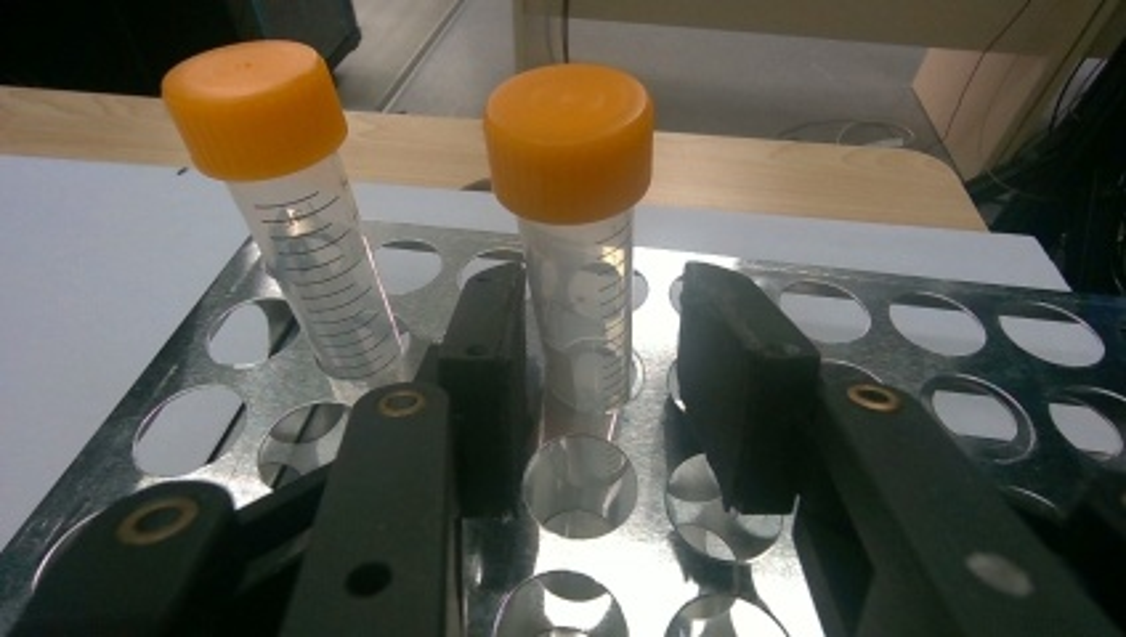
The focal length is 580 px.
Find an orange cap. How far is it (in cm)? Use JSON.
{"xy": [569, 112], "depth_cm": 6.8}
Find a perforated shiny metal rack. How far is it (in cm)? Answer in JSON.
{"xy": [622, 556], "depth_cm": 7.9}
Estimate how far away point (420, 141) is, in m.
0.341
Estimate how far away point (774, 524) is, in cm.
8.1
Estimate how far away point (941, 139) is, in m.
1.637
